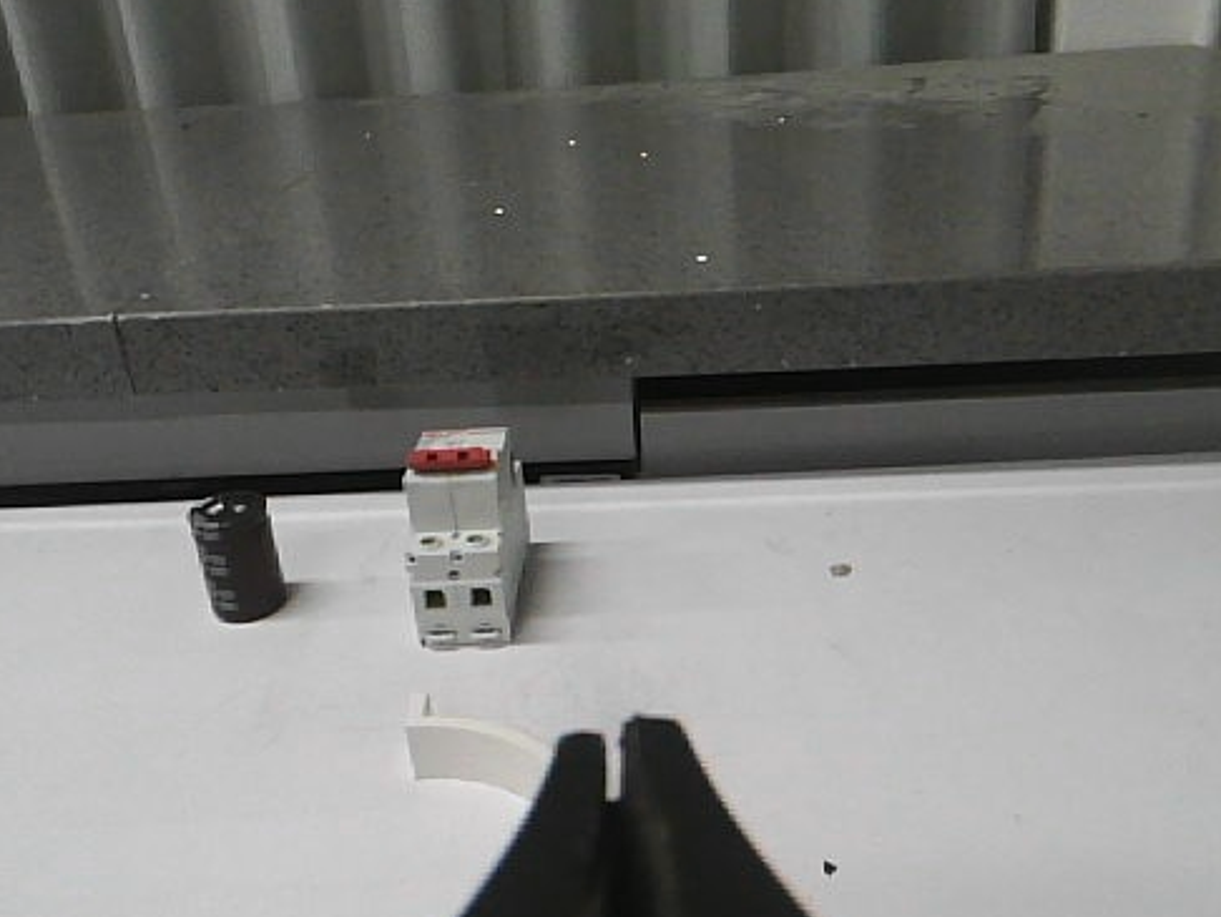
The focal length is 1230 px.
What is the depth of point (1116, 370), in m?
0.572
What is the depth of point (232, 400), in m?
0.571
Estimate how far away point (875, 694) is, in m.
0.433
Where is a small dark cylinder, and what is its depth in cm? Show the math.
Location: (232, 531)
Edges: (223, 493), (252, 618)
Size in pixels = √((252 - 223)² + (618 - 493)²) = 128 px
Physical size ≈ 5.2 cm
Distance from the camera = focal length · physical size / size in pixels = 1230 · 5.2 / 128 = 50.0 cm
